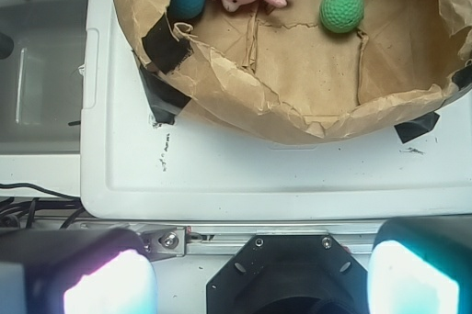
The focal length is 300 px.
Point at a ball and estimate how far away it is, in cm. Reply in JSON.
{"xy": [342, 9], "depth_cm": 26.2}
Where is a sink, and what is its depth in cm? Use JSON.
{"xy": [27, 90], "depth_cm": 33.7}
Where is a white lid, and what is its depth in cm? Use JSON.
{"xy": [293, 172], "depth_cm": 29.0}
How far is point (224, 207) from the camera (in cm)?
28.7
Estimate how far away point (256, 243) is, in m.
0.268
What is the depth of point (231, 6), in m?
0.282
